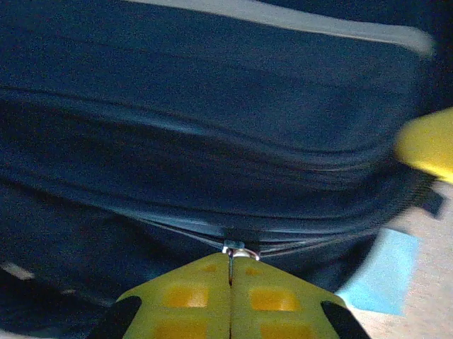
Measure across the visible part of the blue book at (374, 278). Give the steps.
True span ≈ 7.5 cm
Endpoints: (366, 310), (389, 229)
Apparent span = sqrt((389 - 366)^2 + (310 - 229)^2) = 84 px
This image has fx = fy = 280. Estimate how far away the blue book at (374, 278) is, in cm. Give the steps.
Depth = focal length * true span / apparent span = 280 * 7.5 / 84 = 25.0 cm
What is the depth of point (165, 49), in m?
0.108
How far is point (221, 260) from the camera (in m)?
0.083
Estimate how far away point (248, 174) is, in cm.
10.4
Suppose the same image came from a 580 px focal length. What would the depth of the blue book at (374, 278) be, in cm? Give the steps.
Depth = focal length * true span / apparent span = 580 * 7.5 / 84 = 51.8 cm
